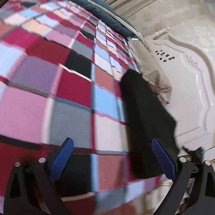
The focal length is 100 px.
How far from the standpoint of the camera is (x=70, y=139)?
0.314 ft

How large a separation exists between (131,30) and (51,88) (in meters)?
0.912

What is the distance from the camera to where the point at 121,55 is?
1.447 feet

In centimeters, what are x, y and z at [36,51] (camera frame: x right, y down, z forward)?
(-11.4, -8.9, 11.2)

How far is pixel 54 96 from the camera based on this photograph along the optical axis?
0.382 feet

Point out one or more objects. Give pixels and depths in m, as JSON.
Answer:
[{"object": "white carved headboard", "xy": [191, 85], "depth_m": 0.593}, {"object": "tan pillow", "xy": [153, 71], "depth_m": 0.485}]

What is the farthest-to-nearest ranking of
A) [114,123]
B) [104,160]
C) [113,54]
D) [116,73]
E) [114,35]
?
[114,35], [113,54], [116,73], [114,123], [104,160]

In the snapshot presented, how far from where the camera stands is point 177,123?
2.025ft

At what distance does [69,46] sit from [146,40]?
1.433 metres

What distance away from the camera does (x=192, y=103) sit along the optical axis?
565 millimetres

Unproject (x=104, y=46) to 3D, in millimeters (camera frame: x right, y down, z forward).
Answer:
(-15, -225, 326)

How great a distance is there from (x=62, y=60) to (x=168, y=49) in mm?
1186

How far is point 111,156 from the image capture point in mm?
145

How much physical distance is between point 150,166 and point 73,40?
0.317 metres

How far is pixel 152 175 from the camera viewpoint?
14.4cm

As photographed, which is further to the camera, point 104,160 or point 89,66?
point 89,66

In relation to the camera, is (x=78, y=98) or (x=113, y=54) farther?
(x=113, y=54)

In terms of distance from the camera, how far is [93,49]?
0.811ft
